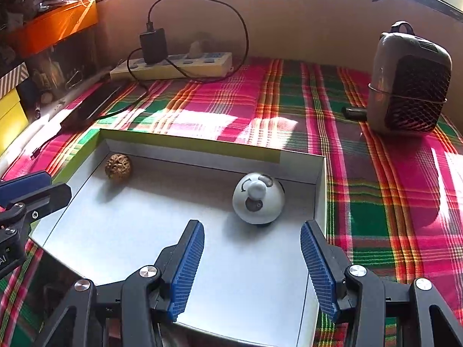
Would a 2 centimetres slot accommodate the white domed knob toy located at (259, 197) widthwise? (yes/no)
no

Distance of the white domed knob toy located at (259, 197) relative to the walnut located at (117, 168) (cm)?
about 14 centimetres

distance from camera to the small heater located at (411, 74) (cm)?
about 20 centimetres

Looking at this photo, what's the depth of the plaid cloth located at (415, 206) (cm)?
about 19 centimetres

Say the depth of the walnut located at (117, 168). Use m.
about 0.20 metres

